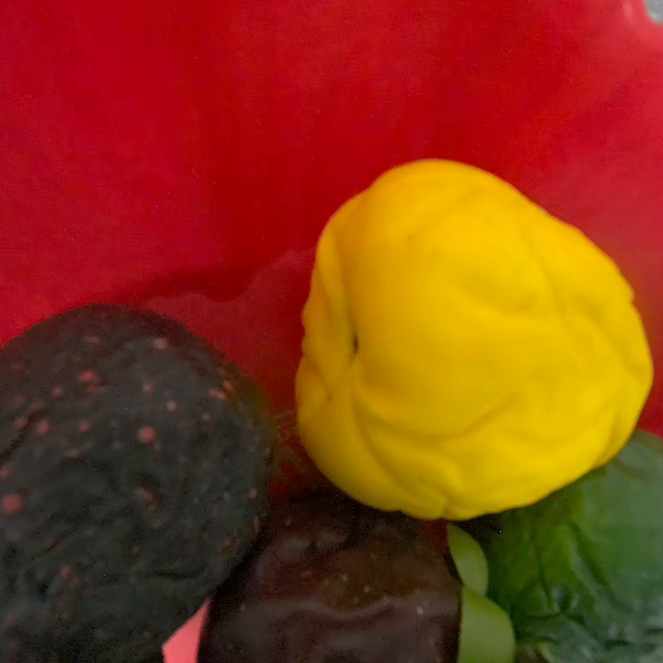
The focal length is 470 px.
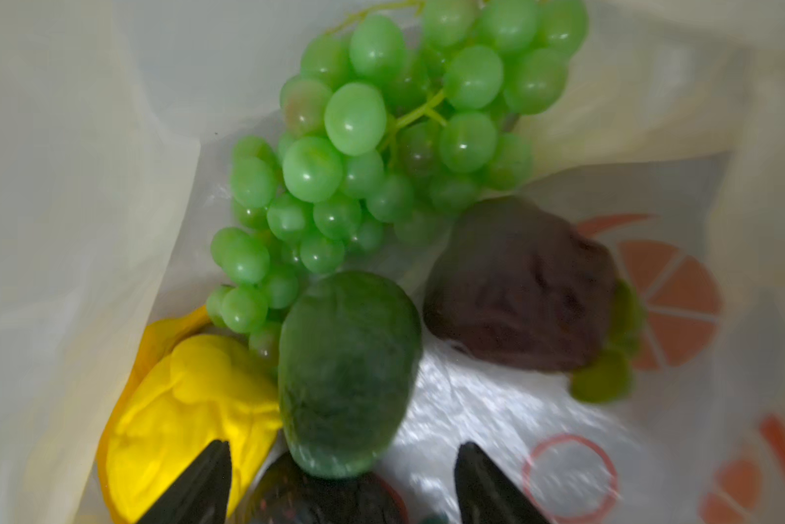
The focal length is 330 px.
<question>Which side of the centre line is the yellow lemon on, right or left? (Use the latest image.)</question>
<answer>left</answer>
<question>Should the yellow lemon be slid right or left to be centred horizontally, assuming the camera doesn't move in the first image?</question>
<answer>left</answer>
